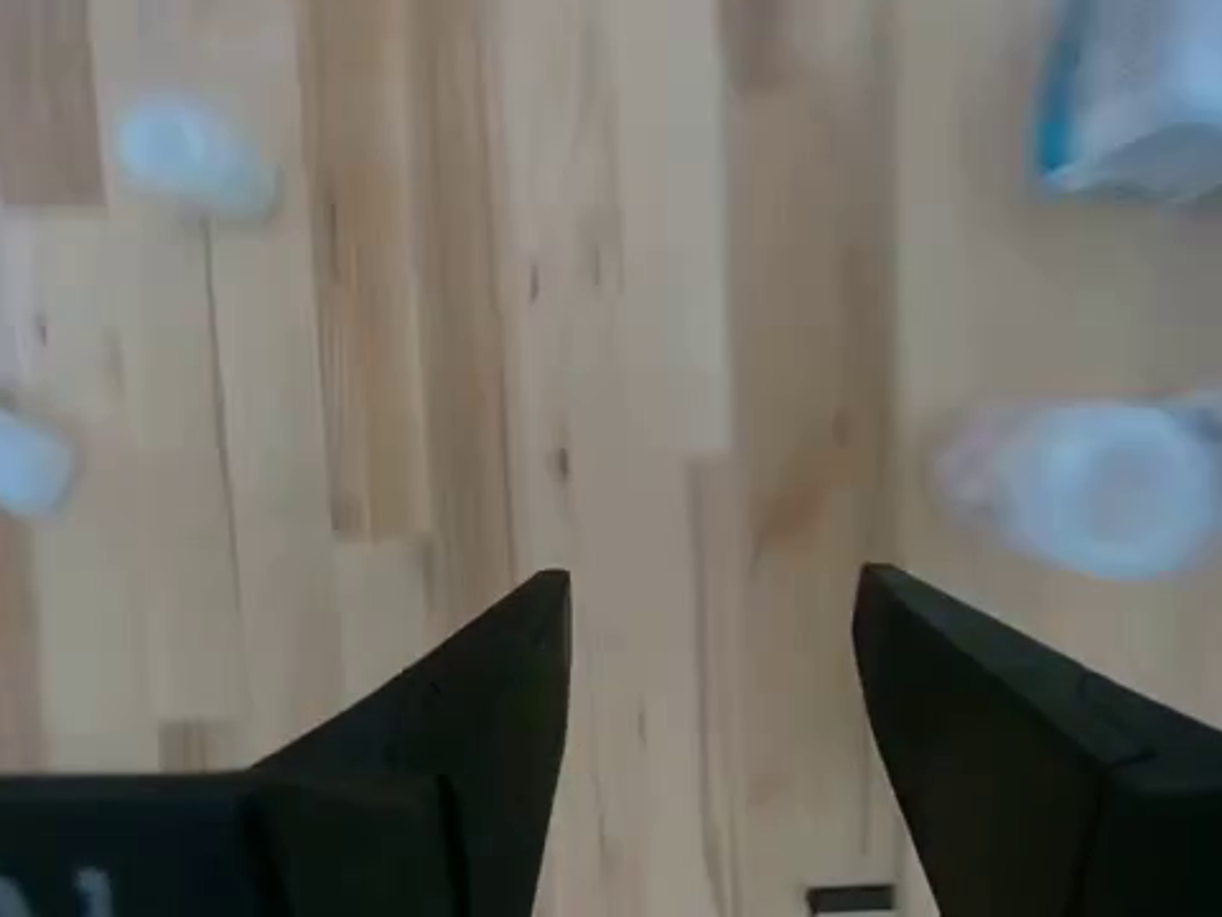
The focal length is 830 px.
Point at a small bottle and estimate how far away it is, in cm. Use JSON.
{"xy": [187, 156], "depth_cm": 29.1}
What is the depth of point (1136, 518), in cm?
15.0
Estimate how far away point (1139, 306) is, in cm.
20.0
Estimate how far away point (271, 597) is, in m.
0.362
